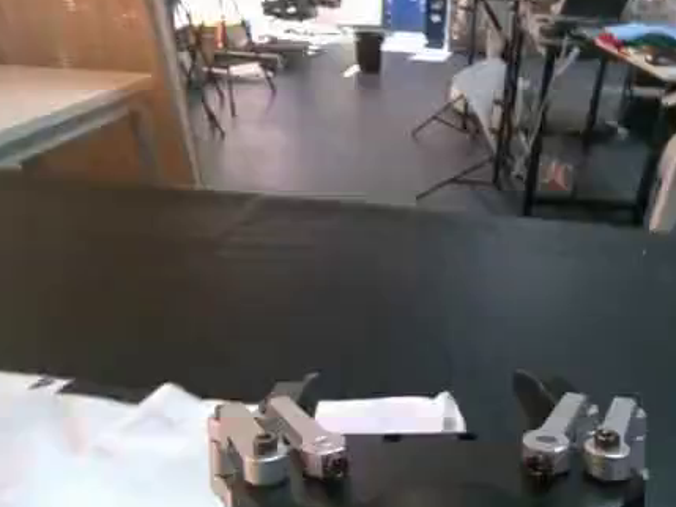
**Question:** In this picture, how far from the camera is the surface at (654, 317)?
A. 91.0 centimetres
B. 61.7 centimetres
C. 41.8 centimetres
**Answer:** C.

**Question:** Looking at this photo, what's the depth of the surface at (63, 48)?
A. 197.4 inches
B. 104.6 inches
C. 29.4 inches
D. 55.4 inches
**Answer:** D.

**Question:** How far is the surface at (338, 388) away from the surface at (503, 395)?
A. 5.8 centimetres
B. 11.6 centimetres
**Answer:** B.

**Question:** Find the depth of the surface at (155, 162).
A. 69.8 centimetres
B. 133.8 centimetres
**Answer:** B.

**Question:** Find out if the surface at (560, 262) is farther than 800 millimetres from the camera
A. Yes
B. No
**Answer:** B.

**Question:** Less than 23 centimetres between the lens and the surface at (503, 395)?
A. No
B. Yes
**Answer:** A.

